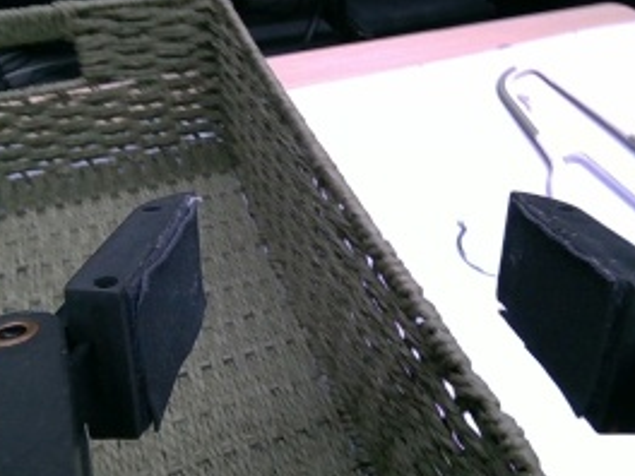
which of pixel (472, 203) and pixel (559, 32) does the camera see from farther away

pixel (559, 32)

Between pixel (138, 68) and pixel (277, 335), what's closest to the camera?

pixel (277, 335)

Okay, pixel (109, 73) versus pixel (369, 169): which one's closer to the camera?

pixel (109, 73)

